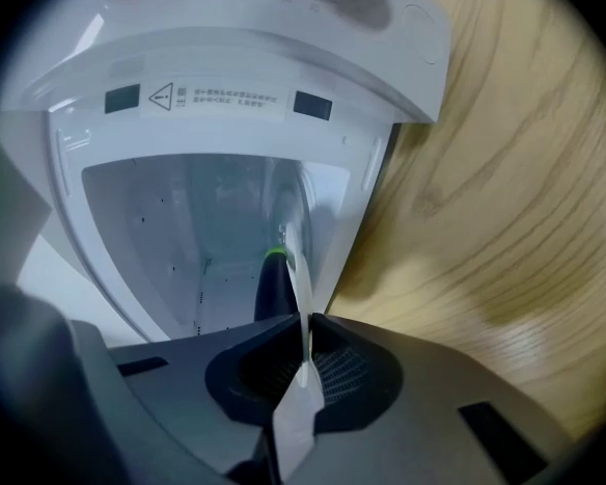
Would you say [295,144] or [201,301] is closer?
[295,144]

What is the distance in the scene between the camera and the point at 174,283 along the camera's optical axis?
221 mm

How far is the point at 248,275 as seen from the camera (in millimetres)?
379

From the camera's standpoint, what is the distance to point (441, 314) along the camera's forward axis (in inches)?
3.51

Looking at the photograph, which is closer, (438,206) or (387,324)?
(438,206)

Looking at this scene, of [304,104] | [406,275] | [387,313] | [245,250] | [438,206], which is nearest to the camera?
[304,104]

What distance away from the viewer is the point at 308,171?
16.1 centimetres

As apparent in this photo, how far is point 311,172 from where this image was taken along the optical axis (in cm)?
15.6

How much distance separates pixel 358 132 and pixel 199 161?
0.991ft

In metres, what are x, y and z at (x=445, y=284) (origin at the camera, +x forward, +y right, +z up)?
(0.087, 0.102, -0.031)

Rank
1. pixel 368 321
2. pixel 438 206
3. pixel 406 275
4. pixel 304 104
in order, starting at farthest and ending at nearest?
pixel 368 321
pixel 406 275
pixel 438 206
pixel 304 104

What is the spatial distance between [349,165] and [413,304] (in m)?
0.126

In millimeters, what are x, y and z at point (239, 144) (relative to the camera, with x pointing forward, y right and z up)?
(72, -34, 52)

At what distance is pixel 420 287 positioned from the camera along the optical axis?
0.107 meters

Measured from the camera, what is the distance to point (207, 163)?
260 millimetres

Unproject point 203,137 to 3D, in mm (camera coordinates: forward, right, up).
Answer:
(63, -51, 53)

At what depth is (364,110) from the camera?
0.075 metres

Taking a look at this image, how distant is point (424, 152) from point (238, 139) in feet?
0.418

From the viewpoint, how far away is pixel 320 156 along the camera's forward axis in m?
0.090

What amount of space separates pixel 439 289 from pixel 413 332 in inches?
1.97

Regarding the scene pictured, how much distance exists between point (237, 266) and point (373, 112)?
16.08 inches

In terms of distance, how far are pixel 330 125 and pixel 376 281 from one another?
0.147 m
